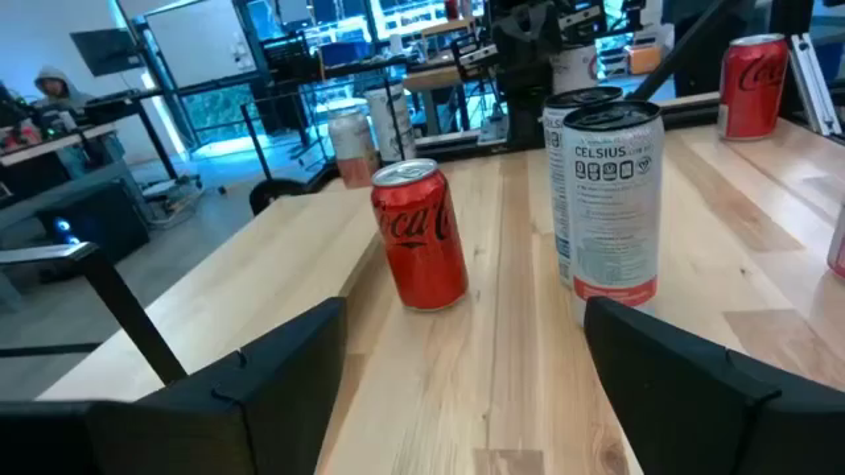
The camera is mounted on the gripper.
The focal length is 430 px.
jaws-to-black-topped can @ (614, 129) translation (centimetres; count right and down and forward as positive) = 9.5, -3.3, 14.9
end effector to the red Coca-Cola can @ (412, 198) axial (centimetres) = 23.3
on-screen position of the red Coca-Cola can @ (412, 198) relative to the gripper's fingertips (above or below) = above
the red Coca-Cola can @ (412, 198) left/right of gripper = left
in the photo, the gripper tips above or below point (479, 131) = below
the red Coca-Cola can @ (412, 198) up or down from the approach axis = down
